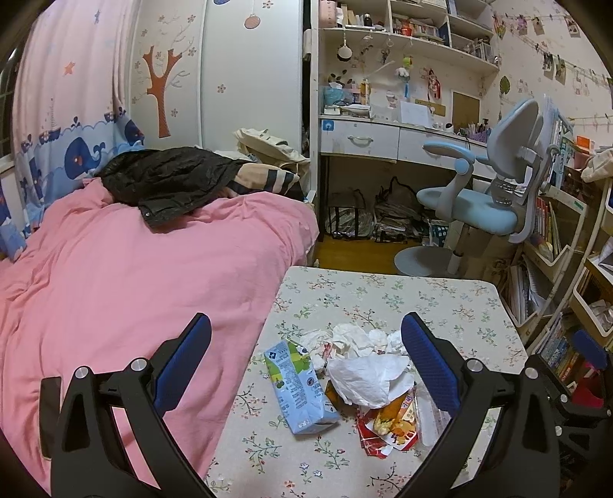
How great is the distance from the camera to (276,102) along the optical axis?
1.014 m

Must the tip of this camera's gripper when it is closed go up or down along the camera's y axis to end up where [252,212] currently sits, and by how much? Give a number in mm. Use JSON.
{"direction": "up", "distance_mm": 140}

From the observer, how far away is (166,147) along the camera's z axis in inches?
45.98

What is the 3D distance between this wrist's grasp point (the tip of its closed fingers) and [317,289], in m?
0.331

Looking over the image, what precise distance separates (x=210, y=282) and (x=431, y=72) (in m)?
1.882

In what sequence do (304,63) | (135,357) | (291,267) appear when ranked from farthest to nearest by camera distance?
1. (304,63)
2. (291,267)
3. (135,357)

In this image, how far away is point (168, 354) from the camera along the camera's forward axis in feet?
0.239

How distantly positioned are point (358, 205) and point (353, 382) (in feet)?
4.792

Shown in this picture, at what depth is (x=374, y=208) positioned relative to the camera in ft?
5.118

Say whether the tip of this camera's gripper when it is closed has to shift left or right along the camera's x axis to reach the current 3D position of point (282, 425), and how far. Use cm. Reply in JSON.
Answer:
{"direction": "left", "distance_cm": 2.7}

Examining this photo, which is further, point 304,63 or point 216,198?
point 304,63

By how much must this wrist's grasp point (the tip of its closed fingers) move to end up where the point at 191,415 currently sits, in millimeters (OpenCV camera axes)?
(-128, 154, 66)

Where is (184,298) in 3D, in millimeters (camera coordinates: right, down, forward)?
(-189, 78, 332)

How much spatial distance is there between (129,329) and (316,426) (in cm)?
27.4

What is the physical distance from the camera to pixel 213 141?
114.6cm

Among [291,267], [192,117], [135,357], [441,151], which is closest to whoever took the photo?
[135,357]

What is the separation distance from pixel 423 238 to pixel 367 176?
60.2 cm

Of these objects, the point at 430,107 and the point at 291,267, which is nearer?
the point at 291,267

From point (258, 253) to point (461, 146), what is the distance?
1216mm

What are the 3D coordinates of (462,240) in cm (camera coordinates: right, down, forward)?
(64.9, -3.4, 81.6)

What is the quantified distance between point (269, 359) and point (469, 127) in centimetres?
187.6

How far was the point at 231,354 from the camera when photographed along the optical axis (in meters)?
0.305

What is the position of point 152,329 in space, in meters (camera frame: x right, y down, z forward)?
(-0.207, 0.109, 0.259)

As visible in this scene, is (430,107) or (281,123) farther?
(430,107)

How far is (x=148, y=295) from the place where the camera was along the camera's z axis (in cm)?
31.6

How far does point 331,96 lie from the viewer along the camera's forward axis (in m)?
1.192

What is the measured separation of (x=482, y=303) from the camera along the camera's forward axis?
1.303 ft
